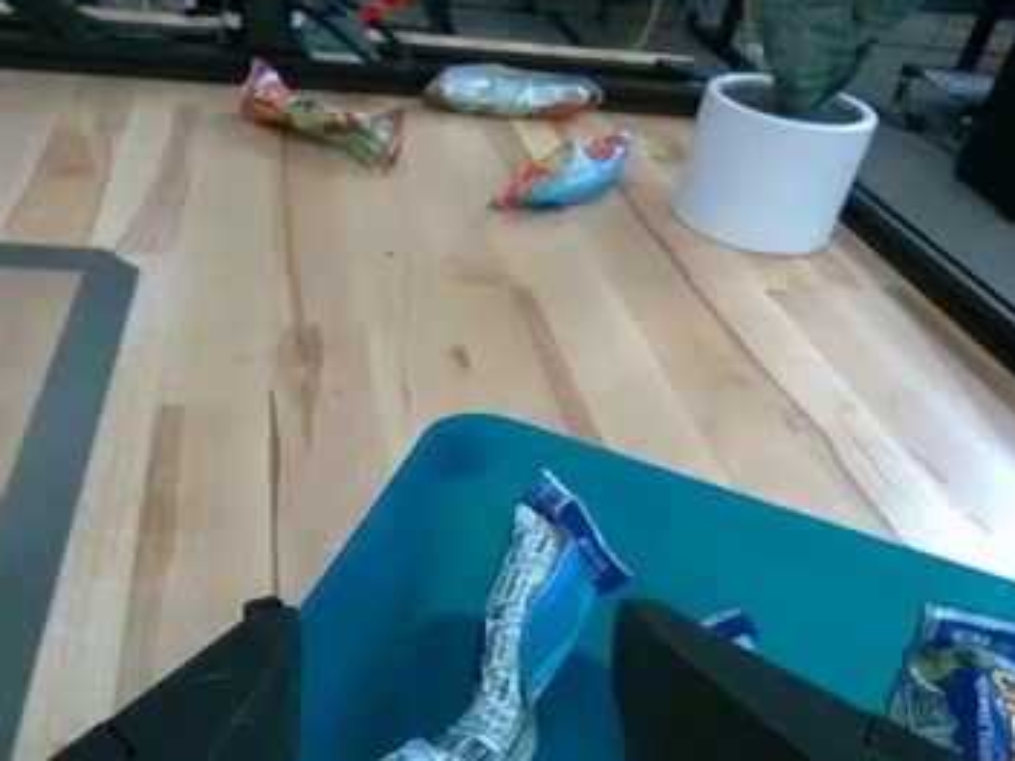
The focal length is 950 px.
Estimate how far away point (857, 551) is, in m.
0.234
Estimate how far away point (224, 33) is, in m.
0.691
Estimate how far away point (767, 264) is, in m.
0.530
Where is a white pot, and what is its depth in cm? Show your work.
Pixel: (770, 175)
Edges: (693, 146), (852, 187)
Span in pixels = sqrt((852 - 693)**2 + (187 - 146)**2) = 164 px
Physical span ~ 9.1 cm
Distance = focal length * physical span / span in pixels = 950 * 9.1 / 164 = 52.7 cm
